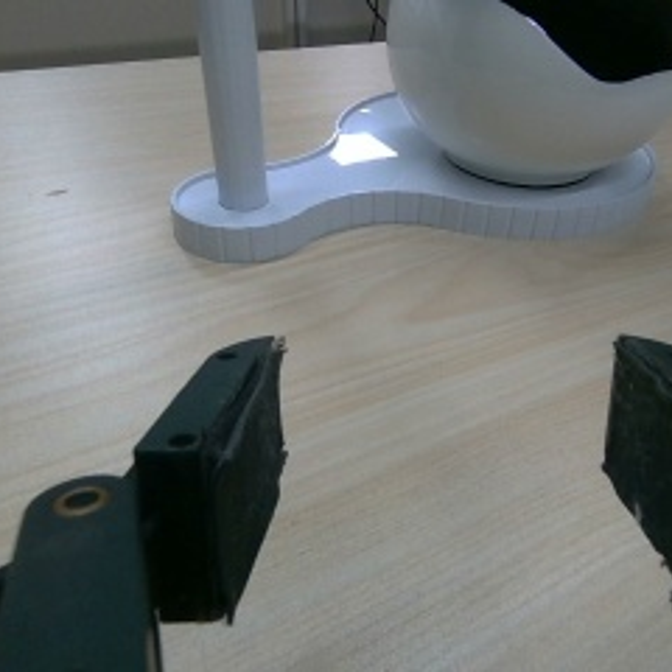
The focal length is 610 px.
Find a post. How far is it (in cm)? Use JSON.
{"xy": [231, 105], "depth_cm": 22.1}
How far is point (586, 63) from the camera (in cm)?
22.0
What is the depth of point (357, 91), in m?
0.416
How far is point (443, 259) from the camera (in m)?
0.253
